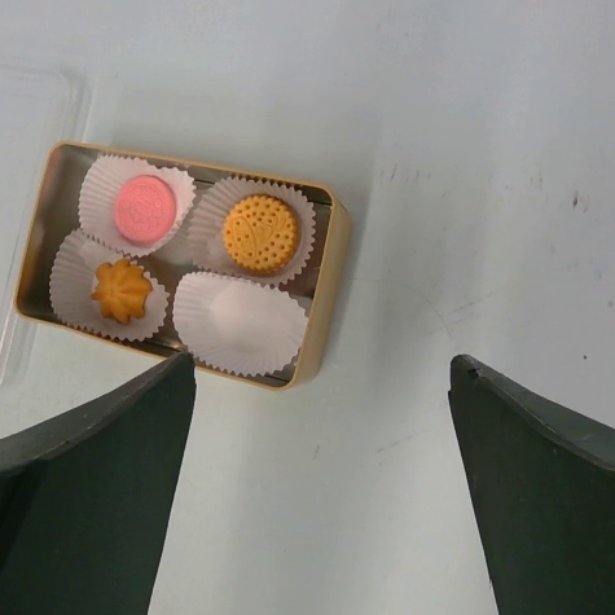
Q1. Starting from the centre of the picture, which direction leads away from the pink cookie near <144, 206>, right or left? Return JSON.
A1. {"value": "right"}

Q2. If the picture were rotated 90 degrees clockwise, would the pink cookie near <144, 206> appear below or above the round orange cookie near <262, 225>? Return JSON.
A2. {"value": "above"}

